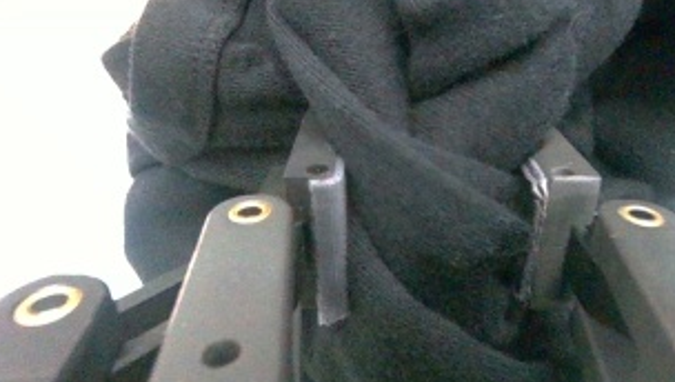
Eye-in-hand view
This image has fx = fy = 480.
Between the surface at <87, 229> and the black garment at <438, 220>, which is further from where the shot was taken?
surface at <87, 229>
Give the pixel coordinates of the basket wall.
Basket wall not visible
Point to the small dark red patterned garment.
Not found
